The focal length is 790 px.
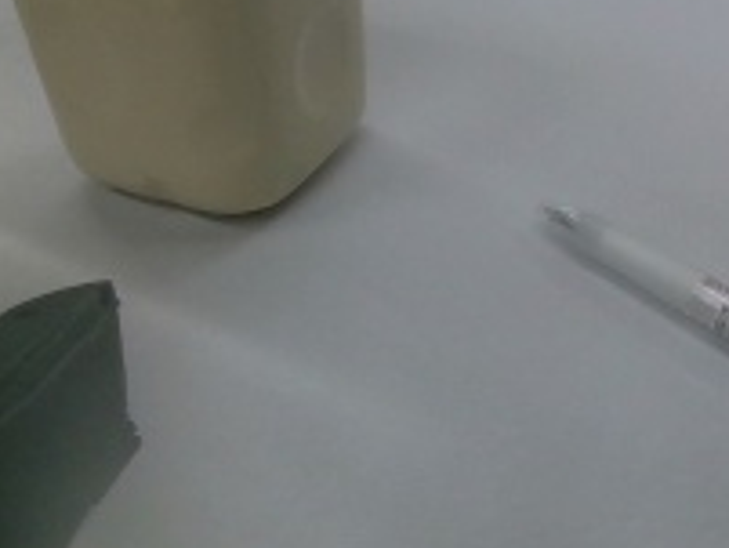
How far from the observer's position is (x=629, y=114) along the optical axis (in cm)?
27.6

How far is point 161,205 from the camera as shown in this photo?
9.82 inches

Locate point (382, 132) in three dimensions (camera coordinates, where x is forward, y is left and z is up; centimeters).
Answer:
(27.8, -0.7, 5.0)

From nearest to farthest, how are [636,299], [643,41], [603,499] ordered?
[603,499], [636,299], [643,41]

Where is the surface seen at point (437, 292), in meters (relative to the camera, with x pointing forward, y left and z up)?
(0.211, -0.020, -0.005)

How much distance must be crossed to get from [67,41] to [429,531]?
15.7cm

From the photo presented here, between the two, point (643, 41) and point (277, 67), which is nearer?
point (277, 67)

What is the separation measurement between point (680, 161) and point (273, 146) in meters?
0.132

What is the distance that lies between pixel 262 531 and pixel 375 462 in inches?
1.07

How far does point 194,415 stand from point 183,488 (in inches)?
0.77

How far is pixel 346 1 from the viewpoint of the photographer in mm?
234

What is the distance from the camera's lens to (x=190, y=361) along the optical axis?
197 millimetres

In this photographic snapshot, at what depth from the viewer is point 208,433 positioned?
0.589 feet

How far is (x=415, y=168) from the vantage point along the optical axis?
257mm

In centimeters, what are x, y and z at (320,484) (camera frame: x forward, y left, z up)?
(16.7, 0.9, -4.4)

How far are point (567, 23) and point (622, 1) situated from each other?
0.037 m

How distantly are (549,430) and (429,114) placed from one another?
0.146 meters

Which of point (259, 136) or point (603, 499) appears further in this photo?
point (259, 136)

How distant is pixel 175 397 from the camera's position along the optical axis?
0.618 ft

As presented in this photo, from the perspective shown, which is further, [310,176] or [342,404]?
[310,176]

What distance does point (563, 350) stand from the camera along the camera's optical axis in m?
0.191

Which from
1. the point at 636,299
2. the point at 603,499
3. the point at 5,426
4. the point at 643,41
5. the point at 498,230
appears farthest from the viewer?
the point at 643,41

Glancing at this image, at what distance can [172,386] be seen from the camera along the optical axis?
0.191 meters
